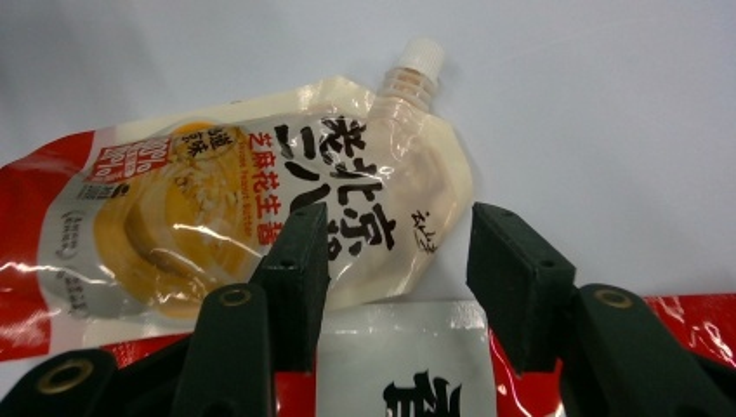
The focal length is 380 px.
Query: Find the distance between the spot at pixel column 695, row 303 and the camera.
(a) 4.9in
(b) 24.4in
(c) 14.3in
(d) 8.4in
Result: (a)
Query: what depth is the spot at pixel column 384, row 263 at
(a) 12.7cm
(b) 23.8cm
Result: (a)
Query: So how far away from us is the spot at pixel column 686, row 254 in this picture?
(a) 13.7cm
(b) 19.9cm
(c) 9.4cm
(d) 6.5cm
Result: (a)
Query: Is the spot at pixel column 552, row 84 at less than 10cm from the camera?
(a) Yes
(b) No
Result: (b)
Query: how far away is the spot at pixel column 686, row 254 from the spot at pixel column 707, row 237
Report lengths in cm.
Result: 1.1cm
